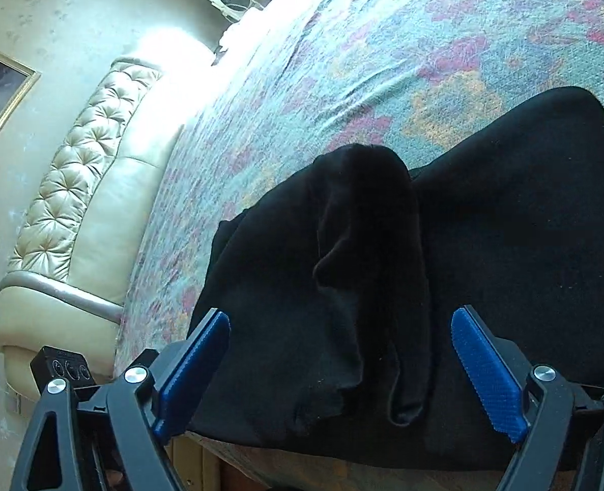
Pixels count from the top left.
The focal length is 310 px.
please estimate depth for the tufted cream headboard at x=87, y=181
Roughly is fine. (Use can't see it if it's out of view.)
Answer:
1124 mm
Can you see the pants? Answer yes or no.
Answer:
yes
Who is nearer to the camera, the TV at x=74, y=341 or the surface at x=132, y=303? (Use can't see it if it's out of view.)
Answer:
can't see it
Does the surface at x=429, y=235 sit beyond the 70 mm mark from the camera? Answer yes or no.
Answer:
yes
camera to the surface at x=379, y=456 distance pls
Roughly is fine.
Answer:
136 mm
